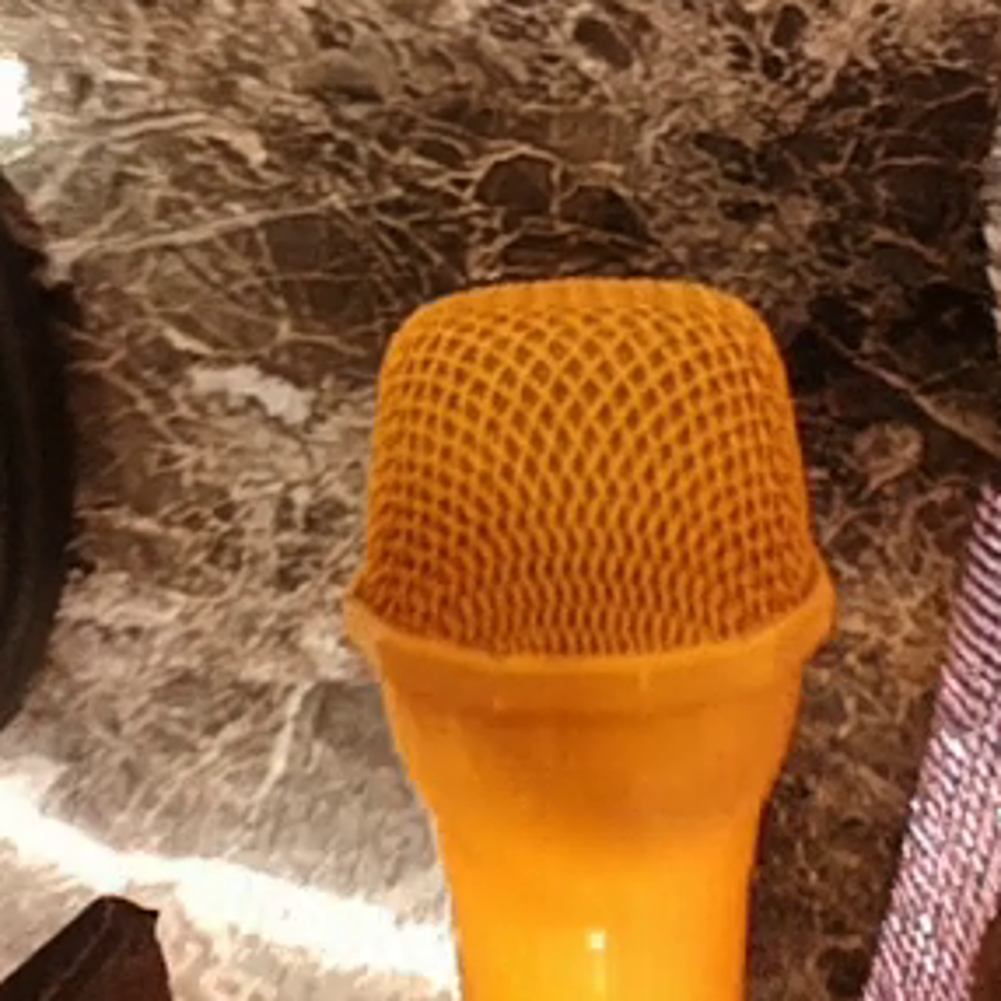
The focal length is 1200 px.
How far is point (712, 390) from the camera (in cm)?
11.1
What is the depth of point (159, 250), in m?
0.144
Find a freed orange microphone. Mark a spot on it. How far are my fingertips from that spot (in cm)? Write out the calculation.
Where the fingertips would meet: pixel (577, 972), depth ≈ 9.4 cm
Freed orange microphone: pixel (593, 589), depth ≈ 10.5 cm
Forward = object depth - fingertip depth = 10.5 - 9.4 = 1.1 cm
Right of the fingertips ≈ 0.1 cm
Down from the fingertips ≈ -3.2 cm
Straight-line distance = sqrt(forward^2 + right^2 + down^2) = sqrt(1.1^2 + 0.1^2 + (-3.2)^2) = 3.4 cm
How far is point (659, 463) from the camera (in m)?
0.108
